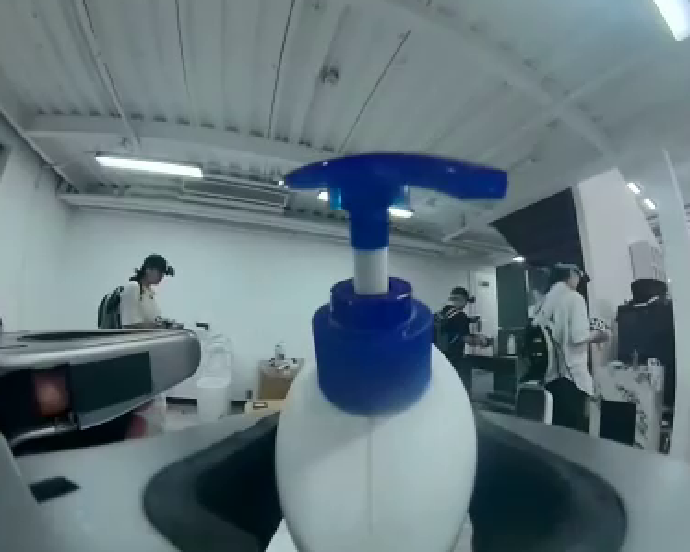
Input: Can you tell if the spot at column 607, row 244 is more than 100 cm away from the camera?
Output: yes
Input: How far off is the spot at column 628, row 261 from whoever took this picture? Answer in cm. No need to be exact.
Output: It's 239 cm away.
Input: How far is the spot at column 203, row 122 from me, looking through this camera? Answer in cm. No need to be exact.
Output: The camera is 227 cm from the spot at column 203, row 122.
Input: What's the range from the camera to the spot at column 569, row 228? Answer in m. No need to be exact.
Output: It's about 2.73 m away.
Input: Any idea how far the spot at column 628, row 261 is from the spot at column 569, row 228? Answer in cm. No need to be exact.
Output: The distance is about 90 cm.
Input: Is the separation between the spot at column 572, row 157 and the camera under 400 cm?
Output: yes
